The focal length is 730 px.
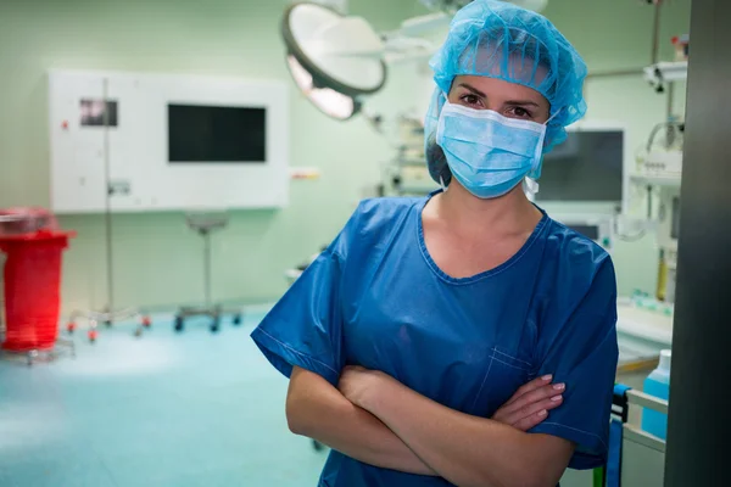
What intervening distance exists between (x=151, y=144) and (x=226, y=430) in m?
2.59

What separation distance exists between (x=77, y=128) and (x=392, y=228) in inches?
169

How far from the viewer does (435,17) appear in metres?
3.02

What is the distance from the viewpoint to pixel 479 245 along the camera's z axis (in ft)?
4.04

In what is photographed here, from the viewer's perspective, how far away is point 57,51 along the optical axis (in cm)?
510

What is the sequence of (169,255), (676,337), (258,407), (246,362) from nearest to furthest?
(676,337), (258,407), (246,362), (169,255)

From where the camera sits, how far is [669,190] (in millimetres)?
2771

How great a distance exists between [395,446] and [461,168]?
468mm

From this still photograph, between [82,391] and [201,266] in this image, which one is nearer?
[82,391]

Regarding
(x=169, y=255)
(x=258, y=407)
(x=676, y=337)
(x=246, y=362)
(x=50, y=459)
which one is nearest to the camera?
(x=676, y=337)

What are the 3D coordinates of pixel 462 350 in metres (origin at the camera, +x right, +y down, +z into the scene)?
(0.15, 0.17, 1.14)

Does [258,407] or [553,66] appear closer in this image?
[553,66]

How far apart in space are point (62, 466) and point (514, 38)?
8.83 feet

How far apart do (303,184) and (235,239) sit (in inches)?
28.7

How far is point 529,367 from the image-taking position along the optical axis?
115cm

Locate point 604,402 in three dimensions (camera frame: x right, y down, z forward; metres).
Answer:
(0.37, 0.24, 1.12)

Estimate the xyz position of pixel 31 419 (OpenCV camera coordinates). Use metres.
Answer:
(-1.61, 0.85, 3.52)

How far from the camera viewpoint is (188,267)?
572 centimetres

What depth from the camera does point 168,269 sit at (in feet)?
18.5

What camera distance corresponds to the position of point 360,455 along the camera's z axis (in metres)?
1.17

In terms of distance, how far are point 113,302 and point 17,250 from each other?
117 centimetres

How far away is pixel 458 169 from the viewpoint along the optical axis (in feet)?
4.08

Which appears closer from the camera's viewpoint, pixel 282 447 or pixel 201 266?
pixel 282 447
